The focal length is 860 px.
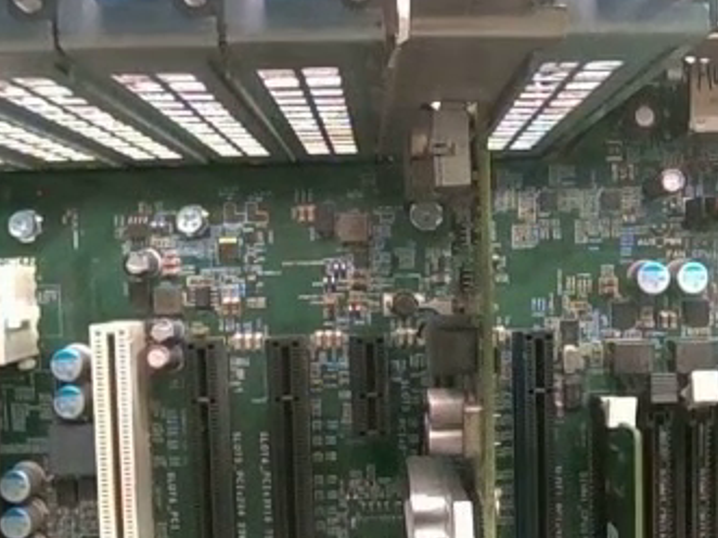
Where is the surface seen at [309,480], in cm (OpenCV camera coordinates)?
(-1.2, 5.3, 21.4)

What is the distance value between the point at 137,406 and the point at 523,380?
95 mm

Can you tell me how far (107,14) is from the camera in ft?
0.357

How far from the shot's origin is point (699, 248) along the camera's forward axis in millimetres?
213

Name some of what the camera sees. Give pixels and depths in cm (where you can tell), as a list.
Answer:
- motherboard [302,335]: 21.6 cm
- GPU [465,504]

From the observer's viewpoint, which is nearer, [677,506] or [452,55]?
[452,55]

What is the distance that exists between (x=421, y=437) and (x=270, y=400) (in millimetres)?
39

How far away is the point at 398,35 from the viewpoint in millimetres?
107

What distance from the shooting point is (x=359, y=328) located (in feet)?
0.710

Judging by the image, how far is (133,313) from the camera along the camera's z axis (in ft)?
0.716

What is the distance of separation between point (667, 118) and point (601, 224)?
3.0cm

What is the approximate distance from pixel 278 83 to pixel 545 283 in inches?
4.24

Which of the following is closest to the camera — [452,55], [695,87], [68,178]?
[452,55]

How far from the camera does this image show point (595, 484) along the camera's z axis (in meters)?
0.212

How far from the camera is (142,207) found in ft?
0.718

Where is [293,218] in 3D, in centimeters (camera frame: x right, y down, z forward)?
(-1.6, -1.3, 21.7)

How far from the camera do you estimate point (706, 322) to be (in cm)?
21.3

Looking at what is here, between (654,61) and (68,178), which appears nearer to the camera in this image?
(654,61)
